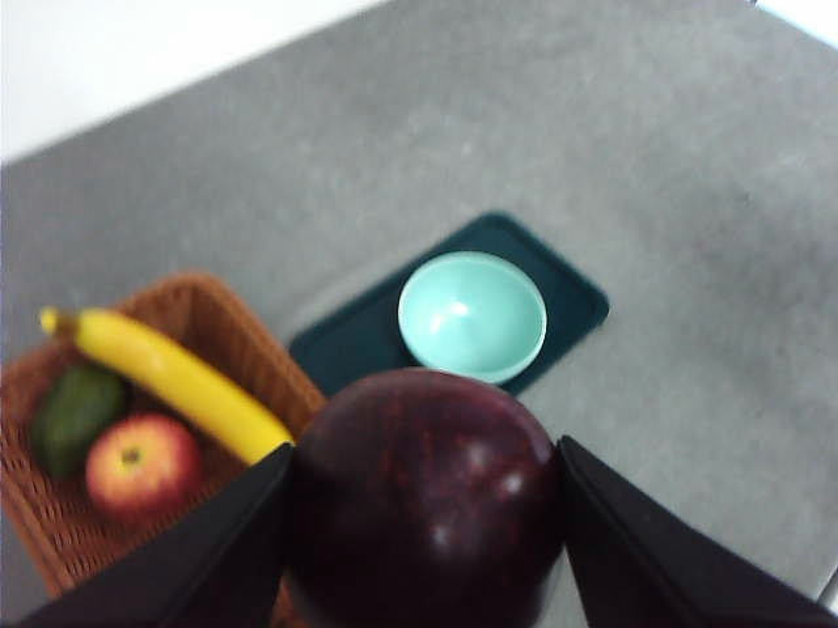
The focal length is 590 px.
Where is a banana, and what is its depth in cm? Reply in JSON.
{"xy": [169, 373], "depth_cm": 43.0}
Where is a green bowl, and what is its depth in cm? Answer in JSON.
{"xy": [473, 315], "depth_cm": 53.8}
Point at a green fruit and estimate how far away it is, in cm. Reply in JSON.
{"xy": [75, 411], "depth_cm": 41.1}
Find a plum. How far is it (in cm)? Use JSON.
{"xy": [426, 505], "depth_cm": 9.5}
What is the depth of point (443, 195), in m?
0.629
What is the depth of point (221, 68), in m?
0.711
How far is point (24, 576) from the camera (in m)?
0.411
